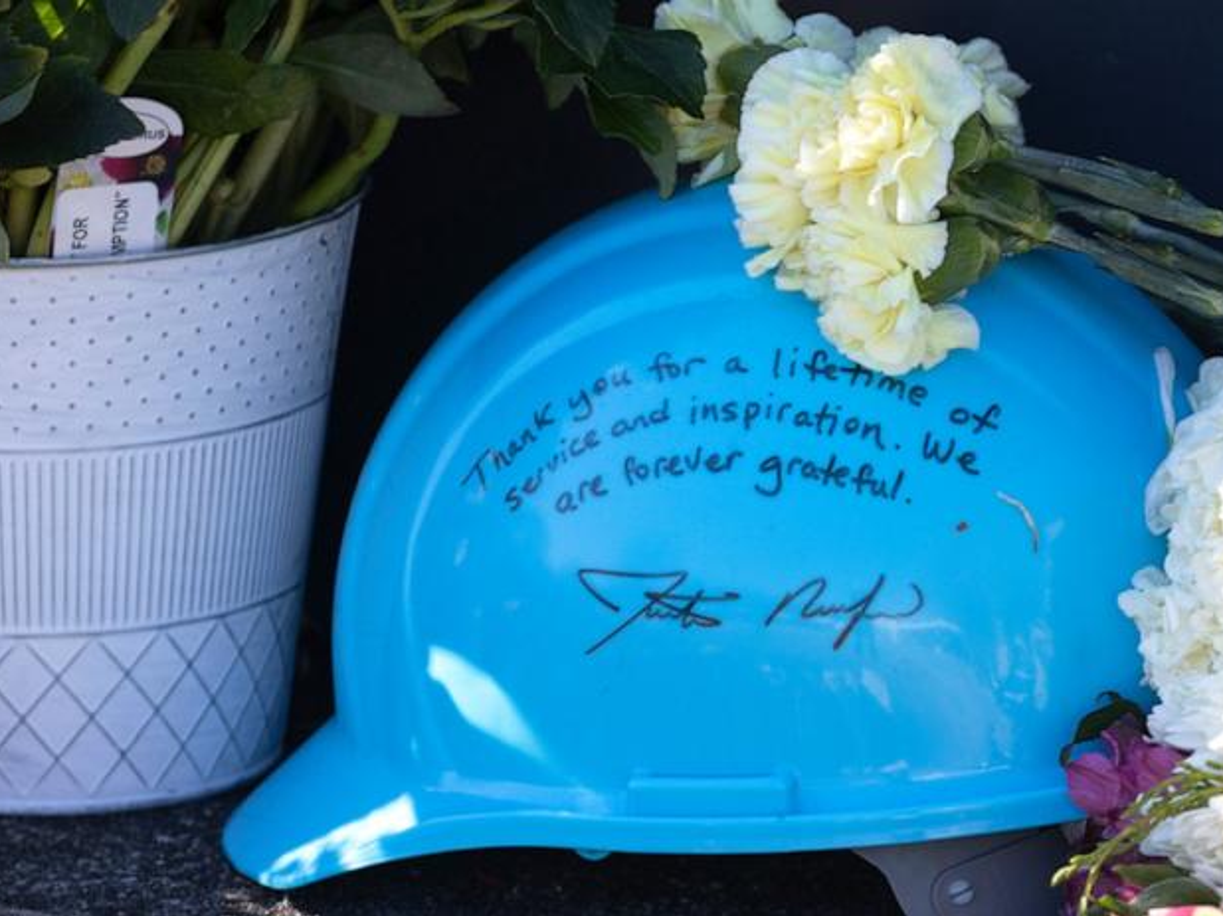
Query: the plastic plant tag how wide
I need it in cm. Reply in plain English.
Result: To grasp the plastic plant tag, the gripper must open about 3.6cm.
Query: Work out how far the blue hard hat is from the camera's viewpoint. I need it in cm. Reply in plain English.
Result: In this image, the depth of the blue hard hat is roughly 113.7cm.
